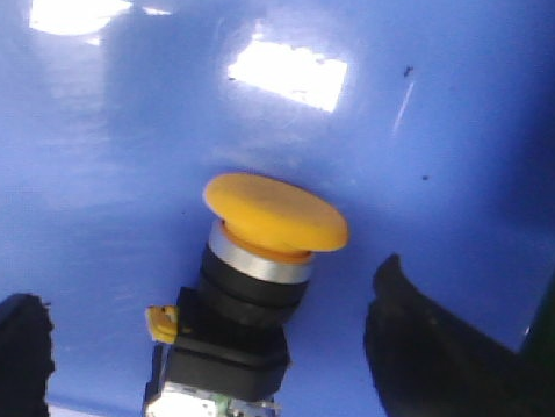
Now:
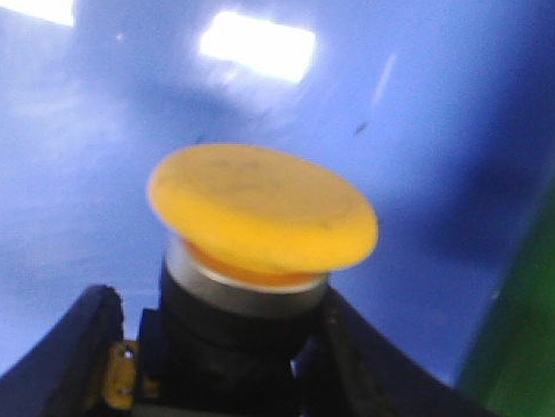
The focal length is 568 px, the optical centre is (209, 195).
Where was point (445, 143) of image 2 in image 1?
[502, 86]
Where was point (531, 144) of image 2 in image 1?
out of view
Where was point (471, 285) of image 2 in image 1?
[529, 251]
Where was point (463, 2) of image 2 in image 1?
out of view
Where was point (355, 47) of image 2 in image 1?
out of view
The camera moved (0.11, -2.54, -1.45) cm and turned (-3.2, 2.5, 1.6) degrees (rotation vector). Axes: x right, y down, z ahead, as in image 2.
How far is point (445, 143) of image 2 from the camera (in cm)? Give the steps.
Same point in image 1: (502, 86)
Lens distortion: small
With the camera's turn undone = (502, 86) rotated by (3.2, -2.5, -1.6) degrees = (471, 48)
Shift in y = 48 - 143 = -95 px
Pixels from centre = 48 - 195 = -147 px
Depth = (focal length * move down - pixels from centre * move ahead) / shift = (568 * (-2.54) - (-147) * (-1.45)) / (-95) = (-1442.72 - 213.15) / (-95) = -1655.87 / (-95) = 17.4 cm
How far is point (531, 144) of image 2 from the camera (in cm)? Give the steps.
Same point in image 1: out of view, so can't triangulate
Depth ~ 17.7 cm
